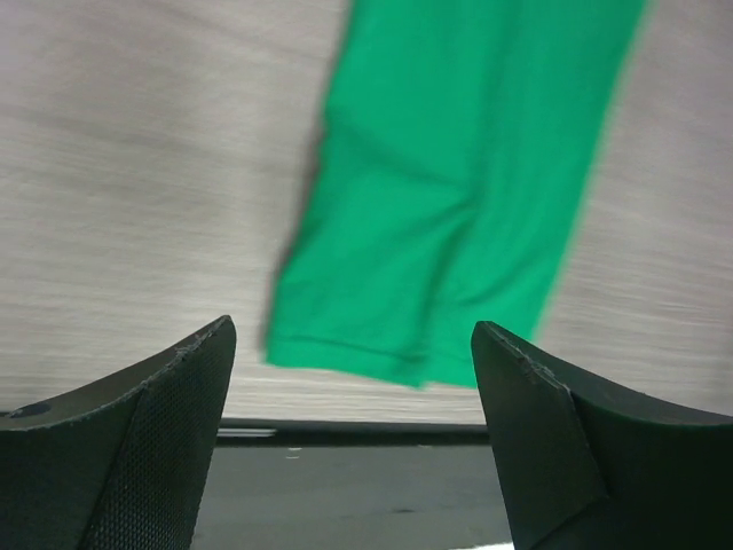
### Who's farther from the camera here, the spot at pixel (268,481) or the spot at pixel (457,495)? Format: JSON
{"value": "spot at pixel (457,495)"}

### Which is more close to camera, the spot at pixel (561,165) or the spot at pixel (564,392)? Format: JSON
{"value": "spot at pixel (564,392)"}

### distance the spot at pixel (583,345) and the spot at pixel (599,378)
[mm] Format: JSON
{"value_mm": 332}

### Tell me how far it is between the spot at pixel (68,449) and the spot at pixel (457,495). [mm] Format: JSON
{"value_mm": 381}

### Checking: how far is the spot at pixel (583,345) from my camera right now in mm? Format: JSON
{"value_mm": 396}

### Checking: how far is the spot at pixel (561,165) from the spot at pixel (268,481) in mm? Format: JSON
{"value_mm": 314}

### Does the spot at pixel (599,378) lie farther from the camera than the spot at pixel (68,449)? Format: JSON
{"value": true}

